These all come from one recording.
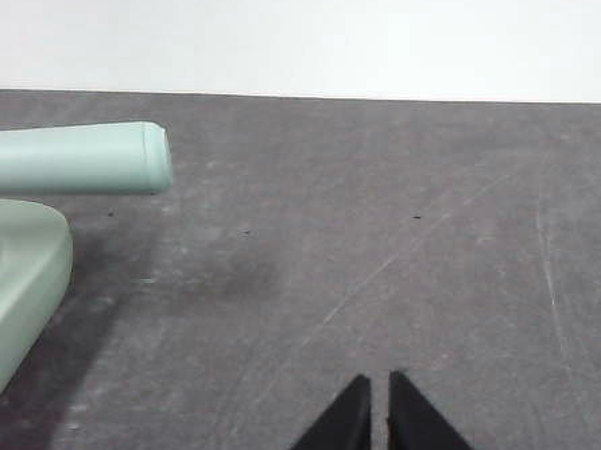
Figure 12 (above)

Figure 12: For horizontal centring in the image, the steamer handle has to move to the right.
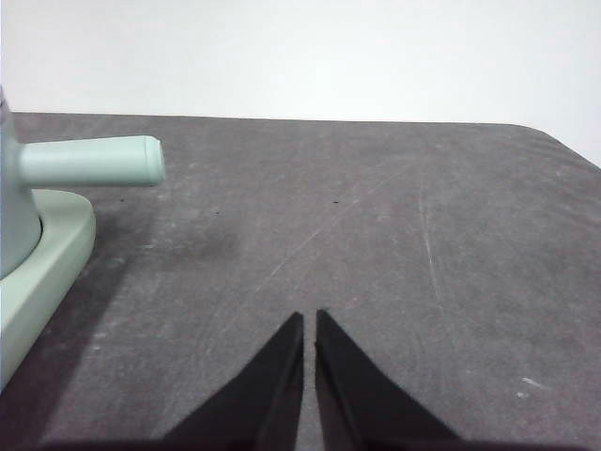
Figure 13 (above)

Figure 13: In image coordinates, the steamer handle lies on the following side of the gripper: left.
